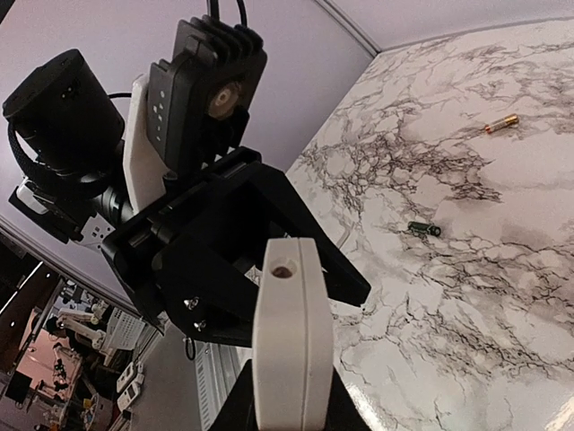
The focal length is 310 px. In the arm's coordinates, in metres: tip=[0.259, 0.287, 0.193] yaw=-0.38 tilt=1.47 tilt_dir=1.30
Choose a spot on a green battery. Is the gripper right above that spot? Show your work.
Green battery: at (417, 228)
Where the gripper would land: (468, 420)
Offset right in the image ≈ 0.026 m (measured parallel to the ground, though from here the point appears left of the landing spot)
Offset up in the image ≈ 0.204 m
Image right, in the arm's axes = (cos(yaw), sin(yaw)) = (cos(-0.38), sin(-0.38)) = (0.929, -0.371)
Image up, in the arm's axes = (-sin(yaw), cos(yaw)) = (0.371, 0.929)
Move = offset right × image right + offset up × image up = 0.026 × (0.929, -0.371) + 0.204 × (0.371, 0.929) = (0.100, 0.180) m
New position = tip + move = (0.259, 0.287) + (0.100, 0.180) = (0.359, 0.467) m
Length of the move = √(0.100² + 0.180²) = 0.206 m
Lined up (within 0.02 m)? 0.206 ≥ 0.02, so no
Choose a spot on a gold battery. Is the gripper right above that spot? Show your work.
Gold battery: at (508, 120)
Where the gripper would land: (468, 420)
Offset right in the image ≈ 0.192 m
Offset up in the image ≈ 0.237 m
Image right, in the arm's axes = (cos(yaw), sin(yaw)) = (cos(-0.38), sin(-0.38)) = (0.929, -0.371)
Image up, in the arm's axes = (-sin(yaw), cos(yaw)) = (0.371, 0.929)
Move = offset right × image right + offset up × image up = 0.192 × (0.929, -0.371) + 0.237 × (0.371, 0.929) = (0.266, 0.149) m
New position = tip + move = (0.259, 0.287) + (0.266, 0.149) = (0.525, 0.436) m
Length of the move = √(0.266² + 0.149²) = 0.305 m
Lined up (within 0.02 m)? 0.305 ≥ 0.02, so no
